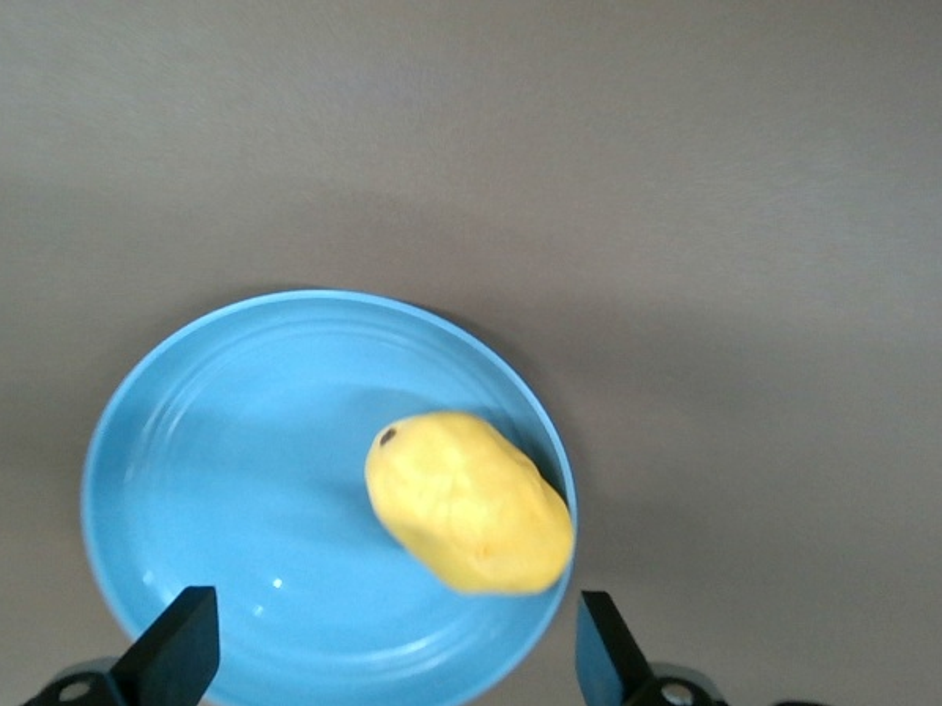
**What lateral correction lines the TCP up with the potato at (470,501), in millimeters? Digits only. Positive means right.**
+20

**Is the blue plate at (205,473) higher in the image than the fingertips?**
yes

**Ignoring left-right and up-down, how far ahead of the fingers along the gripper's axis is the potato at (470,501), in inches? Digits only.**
1.9

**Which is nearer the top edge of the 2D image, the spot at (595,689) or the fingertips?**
the fingertips

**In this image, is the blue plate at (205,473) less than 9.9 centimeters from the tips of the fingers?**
no

